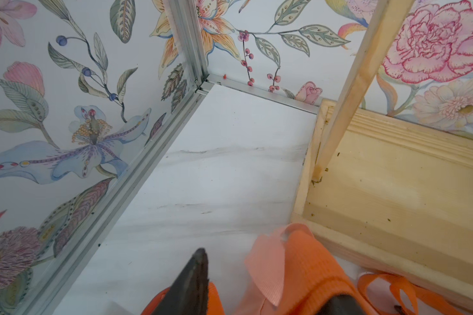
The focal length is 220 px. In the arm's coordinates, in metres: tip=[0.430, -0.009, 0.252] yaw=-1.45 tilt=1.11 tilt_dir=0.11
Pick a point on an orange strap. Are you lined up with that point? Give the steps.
Orange strap: at (308, 271)
Spot straight below the gripper: (254, 295)
Offset right in the picture ~ 0.015 m
Offset up in the picture ~ -0.007 m (as if seen from straight overhead; perspective puts the point's pixel above the landing spot)
Picture right, in the arm's axes = (cos(yaw), sin(yaw)) = (cos(-1.45), sin(-1.45)) = (0.121, -0.993)
Picture up, in the arm's axes = (-sin(yaw), cos(yaw)) = (0.993, 0.121)
Move = offset right * picture right + offset up * picture up = 0.015 * (0.121, -0.993) + (-0.007) * (0.993, 0.121) = (-0.005, -0.016) m
Goal = tip + move = (0.430, -0.009) + (-0.005, -0.016) = (0.425, -0.025) m
Distance to move = sqrt((-0.005)**2 + (-0.016)**2) = 0.017 m
Lined up (within 0.02 m)? 0.017 < 0.02, so yes
